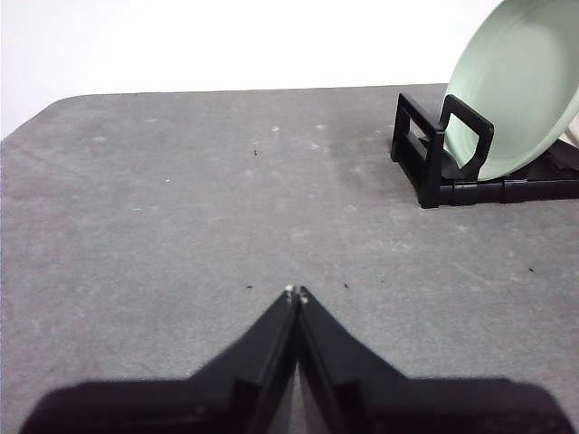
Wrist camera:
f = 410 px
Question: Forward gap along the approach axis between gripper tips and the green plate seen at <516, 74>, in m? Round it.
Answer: 0.33

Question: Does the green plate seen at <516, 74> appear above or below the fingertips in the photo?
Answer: above

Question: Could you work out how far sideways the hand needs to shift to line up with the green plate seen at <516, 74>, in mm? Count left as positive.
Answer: -225

